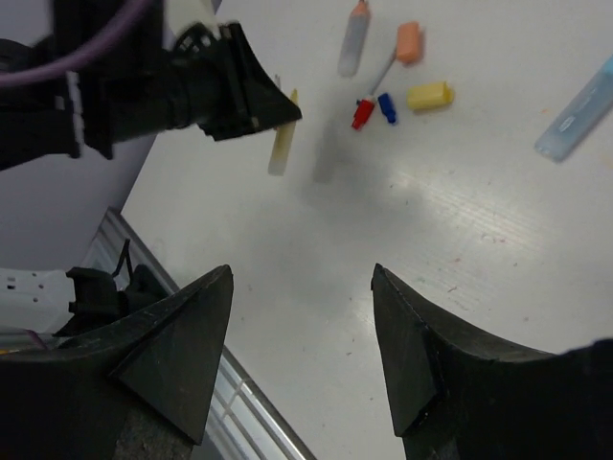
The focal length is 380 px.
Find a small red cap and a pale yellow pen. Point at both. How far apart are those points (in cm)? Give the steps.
Small red cap: pixel (367, 105), depth: about 42.9 cm
Pale yellow pen: pixel (282, 148), depth: about 43.9 cm
Offset in the image plane: about 10.8 cm
Depth offset = 43.9 - 42.9 = 1.0 cm
Straight-line distance = sqrt(offset in the image plane^2 + depth offset^2) = sqrt(10.8^2 + 1.0^2) = 10.8 cm
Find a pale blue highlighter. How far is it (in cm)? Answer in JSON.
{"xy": [592, 103], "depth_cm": 29.7}
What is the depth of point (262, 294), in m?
0.477
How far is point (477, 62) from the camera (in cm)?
37.2
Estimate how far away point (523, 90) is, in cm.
34.1
